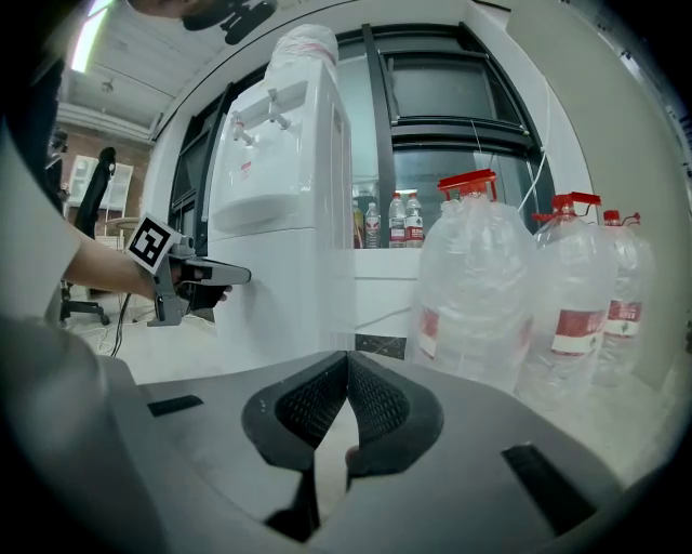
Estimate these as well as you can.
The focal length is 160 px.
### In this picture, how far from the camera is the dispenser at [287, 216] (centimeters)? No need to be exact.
26

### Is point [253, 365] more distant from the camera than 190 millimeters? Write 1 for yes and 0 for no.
1

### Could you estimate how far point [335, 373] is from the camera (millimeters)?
89

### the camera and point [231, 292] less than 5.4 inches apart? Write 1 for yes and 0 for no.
0

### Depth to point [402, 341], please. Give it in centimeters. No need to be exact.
49

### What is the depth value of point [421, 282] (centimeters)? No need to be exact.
33

